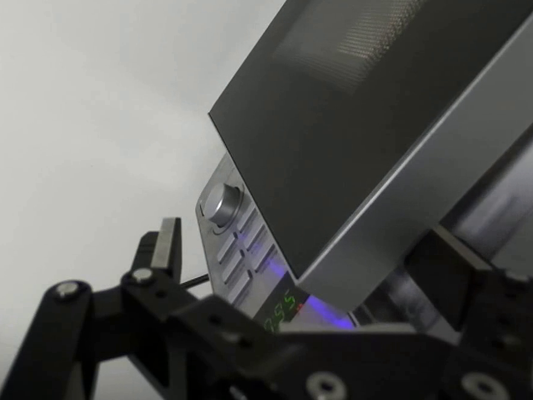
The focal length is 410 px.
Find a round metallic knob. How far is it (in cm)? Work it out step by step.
Position in the image: (223, 201)
Opposite edges: (211, 221), (231, 186)
Span in the image = √((231 - 211)² + (221 - 186)²) = 40 px
Actual span ≈ 3.0 cm
Distance from the camera = focal length · actual span / span in the image = 410 · 3.0 / 40 = 30.8 cm
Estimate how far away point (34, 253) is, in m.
0.41
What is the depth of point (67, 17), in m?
0.33
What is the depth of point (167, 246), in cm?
13.6
